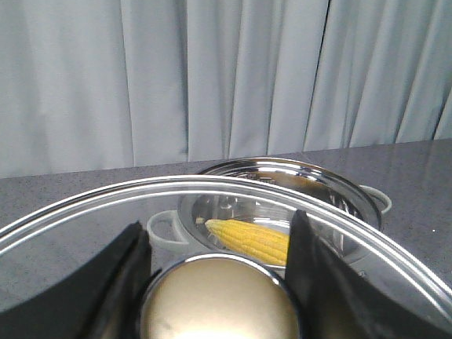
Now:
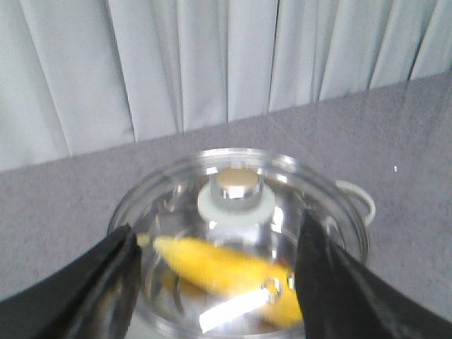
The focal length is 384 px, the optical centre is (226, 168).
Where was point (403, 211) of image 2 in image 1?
[419, 236]
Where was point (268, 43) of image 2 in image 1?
[308, 92]
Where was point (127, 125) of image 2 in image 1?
[183, 146]
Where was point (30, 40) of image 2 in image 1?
[124, 67]
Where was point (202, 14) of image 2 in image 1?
[256, 62]
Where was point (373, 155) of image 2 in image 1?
[395, 192]
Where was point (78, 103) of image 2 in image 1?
[149, 122]
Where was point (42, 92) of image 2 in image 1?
[124, 110]
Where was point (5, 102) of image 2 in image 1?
[94, 114]
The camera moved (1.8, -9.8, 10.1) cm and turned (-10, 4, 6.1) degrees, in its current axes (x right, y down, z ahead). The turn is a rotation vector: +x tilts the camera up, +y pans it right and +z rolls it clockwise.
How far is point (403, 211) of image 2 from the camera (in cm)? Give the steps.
Same point in image 1: (419, 236)
Lens distortion: small
With the camera's turn undone = (419, 236) rotated by (10, -4, -6.1) degrees = (387, 149)
Parallax in y = 149 − 211 = -62 px
Pixels from centre = 149 − 168 = -19 px
Depth = (focal length × move down − pixels from centre × move ahead) / parallax = (384 × (-9.8) − (-19) × 10.1) / (-62) = (-3763.2 − (-191.9)) / (-62) = -3571.3 / (-62) = 57.6 cm
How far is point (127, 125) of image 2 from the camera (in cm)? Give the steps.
Same point in image 1: (183, 146)
Lens distortion: small
With the camera's turn undone = (183, 146) rotated by (10, -4, -6.1) degrees = (148, 83)
Parallax in y = 83 − 125 = -42 px
Pixels from centre = 83 − 168 = -85 px
Depth = (focal length × move down − pixels from centre × move ahead) / parallax = (384 × (-9.8) − (-85) × 10.1) / (-42) = (-3763.2 − (-858.5)) / (-42) = -2904.7 / (-42) = 69.2 cm
